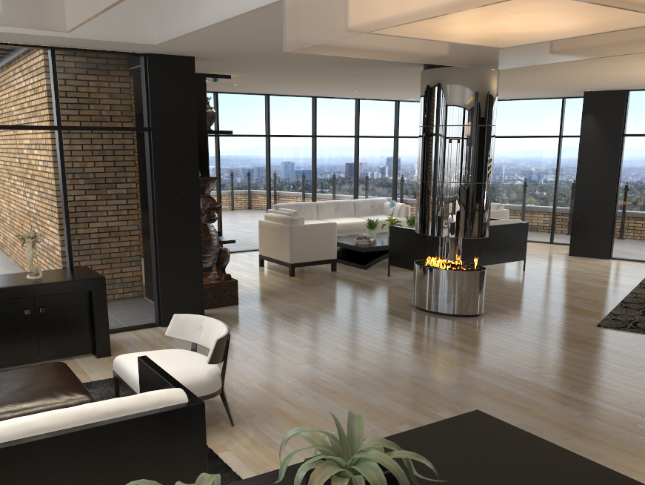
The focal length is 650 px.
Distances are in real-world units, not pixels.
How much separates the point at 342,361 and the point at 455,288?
2055mm

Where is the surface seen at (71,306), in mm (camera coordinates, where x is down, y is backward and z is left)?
(565, -5718, 2219)

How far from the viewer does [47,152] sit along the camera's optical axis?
6.13 m

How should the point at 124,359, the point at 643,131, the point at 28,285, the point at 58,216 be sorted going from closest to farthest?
the point at 124,359
the point at 28,285
the point at 58,216
the point at 643,131

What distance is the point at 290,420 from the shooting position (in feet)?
14.8

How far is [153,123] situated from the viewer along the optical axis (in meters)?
6.56

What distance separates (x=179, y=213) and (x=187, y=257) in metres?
0.47

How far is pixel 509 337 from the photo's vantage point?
653 cm

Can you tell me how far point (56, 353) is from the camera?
5689mm

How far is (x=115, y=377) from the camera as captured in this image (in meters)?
4.57

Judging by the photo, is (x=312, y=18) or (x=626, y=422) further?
(x=626, y=422)

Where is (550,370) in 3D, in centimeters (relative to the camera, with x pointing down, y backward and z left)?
(110, -557, -196)

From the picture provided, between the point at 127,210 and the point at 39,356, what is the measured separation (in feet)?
5.45

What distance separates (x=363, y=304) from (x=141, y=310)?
264cm

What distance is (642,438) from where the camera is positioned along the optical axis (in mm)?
4249

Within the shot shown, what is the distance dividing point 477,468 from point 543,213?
12008 mm

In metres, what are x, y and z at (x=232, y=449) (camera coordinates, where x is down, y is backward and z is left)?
(1.31, -4.04, 0.57)

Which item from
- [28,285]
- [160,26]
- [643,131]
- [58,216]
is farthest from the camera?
[643,131]

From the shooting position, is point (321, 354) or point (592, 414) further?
point (321, 354)

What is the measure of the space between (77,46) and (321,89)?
205 inches

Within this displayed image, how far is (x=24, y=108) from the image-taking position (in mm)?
5992

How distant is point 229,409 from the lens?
4375 millimetres

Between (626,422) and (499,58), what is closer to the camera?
(499,58)
